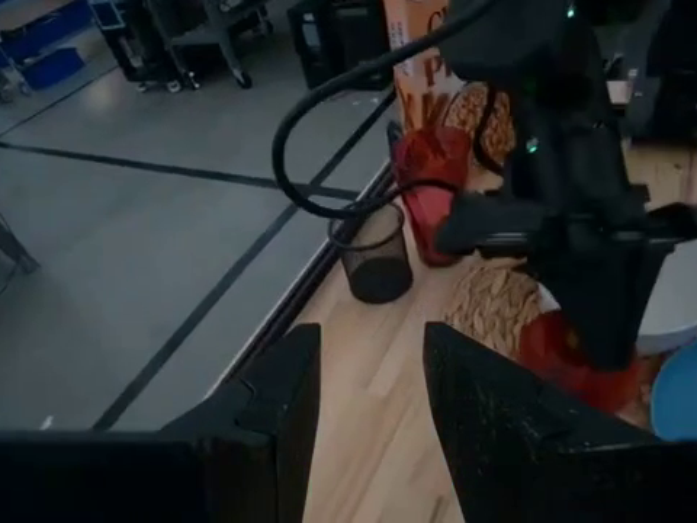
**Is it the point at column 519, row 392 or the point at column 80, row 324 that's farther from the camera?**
The point at column 80, row 324

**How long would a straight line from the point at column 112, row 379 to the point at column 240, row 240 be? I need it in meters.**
0.83 m

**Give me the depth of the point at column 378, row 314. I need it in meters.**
0.57 m

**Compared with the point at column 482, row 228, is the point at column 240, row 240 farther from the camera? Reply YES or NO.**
YES

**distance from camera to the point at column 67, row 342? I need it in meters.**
2.01 m

